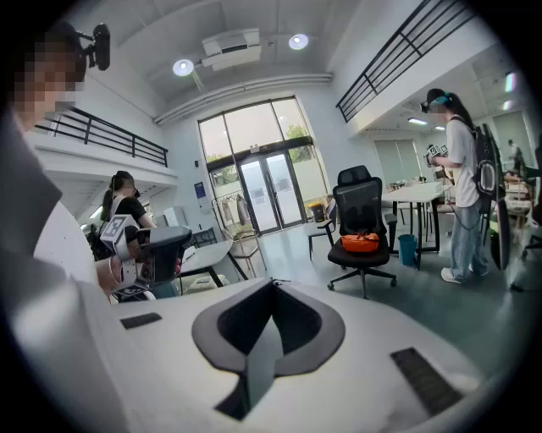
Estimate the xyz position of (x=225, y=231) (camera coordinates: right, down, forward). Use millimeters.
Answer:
(-1456, 462, 3689)

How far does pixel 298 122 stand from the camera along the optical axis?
380.2 cm

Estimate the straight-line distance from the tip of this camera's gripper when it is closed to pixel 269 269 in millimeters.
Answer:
2045

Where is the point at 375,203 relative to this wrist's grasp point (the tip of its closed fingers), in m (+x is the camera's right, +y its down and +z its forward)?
(0.999, -0.177, 0.942)

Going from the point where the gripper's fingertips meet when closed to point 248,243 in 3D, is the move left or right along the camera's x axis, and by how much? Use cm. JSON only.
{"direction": "left", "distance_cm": 70.9}

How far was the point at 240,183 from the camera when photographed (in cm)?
384.1

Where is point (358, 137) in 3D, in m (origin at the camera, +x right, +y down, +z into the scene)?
(2.965, -2.762, 3.560)

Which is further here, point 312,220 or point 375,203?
point 312,220

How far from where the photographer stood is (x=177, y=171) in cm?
337.8

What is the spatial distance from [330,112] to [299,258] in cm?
476.7

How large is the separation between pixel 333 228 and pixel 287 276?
3.023 ft

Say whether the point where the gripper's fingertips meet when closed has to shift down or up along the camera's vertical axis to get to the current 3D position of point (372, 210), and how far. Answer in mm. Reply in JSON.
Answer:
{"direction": "up", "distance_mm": 111}

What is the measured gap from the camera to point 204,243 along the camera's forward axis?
11.808 ft

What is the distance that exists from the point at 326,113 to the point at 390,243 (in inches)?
181.69

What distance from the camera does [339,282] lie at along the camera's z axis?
123.3 centimetres

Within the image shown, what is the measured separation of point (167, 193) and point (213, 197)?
165.4cm

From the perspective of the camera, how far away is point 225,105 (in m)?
3.272

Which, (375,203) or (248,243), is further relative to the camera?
(248,243)

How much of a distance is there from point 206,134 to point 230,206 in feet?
9.005

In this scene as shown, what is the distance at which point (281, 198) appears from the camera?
400.4cm

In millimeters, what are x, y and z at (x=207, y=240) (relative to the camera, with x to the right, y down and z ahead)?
(-2008, 749, 3585)

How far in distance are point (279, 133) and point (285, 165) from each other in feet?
3.766

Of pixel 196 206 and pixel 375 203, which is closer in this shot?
pixel 375 203

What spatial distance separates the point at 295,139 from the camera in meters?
3.784

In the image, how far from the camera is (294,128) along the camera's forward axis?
381.4cm
